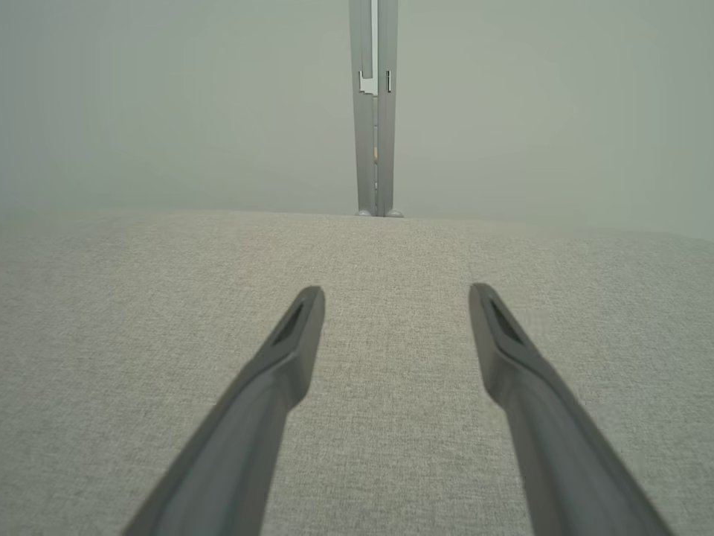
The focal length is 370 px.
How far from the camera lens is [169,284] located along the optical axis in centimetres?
32.3

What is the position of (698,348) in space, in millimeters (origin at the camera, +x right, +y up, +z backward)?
(248, -59, -245)

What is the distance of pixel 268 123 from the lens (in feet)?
2.328

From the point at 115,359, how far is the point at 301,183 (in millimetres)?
564

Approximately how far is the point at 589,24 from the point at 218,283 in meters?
0.691

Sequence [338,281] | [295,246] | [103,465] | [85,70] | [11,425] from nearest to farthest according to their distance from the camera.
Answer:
[103,465] < [11,425] < [338,281] < [295,246] < [85,70]

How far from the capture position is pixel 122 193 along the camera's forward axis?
82.4 centimetres

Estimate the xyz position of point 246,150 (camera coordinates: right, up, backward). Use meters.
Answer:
(-0.218, 0.232, -0.743)

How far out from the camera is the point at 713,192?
672mm

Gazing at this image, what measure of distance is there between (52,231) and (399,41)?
22.47 inches

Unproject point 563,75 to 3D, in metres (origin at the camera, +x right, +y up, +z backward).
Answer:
(0.357, 0.334, -0.605)

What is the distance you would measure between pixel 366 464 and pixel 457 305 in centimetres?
14.2

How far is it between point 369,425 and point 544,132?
0.659 meters

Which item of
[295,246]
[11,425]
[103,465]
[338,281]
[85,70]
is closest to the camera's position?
[103,465]

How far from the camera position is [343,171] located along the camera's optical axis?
0.742m

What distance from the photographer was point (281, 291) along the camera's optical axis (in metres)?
0.308

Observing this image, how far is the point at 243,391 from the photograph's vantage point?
7.4 cm

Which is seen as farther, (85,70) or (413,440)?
(85,70)

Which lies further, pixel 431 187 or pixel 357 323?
pixel 431 187

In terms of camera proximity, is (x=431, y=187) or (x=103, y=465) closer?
(x=103, y=465)

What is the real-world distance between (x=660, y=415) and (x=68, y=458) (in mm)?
335

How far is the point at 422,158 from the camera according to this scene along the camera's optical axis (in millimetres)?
712

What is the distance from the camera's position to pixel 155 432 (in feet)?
0.687
